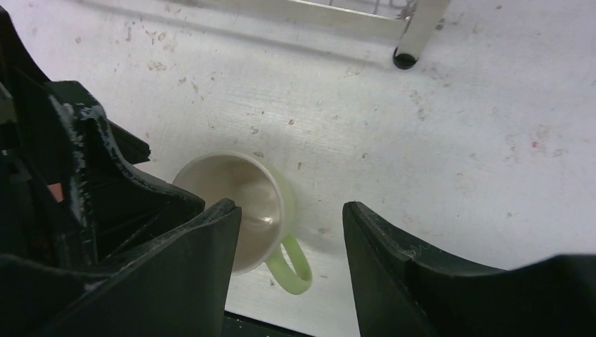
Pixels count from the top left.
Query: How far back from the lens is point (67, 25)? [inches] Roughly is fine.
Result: Around 13 inches.
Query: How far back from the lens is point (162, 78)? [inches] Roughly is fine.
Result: Around 13 inches.
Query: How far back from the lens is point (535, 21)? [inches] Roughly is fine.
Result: Around 11 inches.
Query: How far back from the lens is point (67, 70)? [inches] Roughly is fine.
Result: Around 13 inches.
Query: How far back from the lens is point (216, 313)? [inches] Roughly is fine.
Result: Around 4 inches.
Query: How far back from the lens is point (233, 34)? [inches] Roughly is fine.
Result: Around 12 inches.
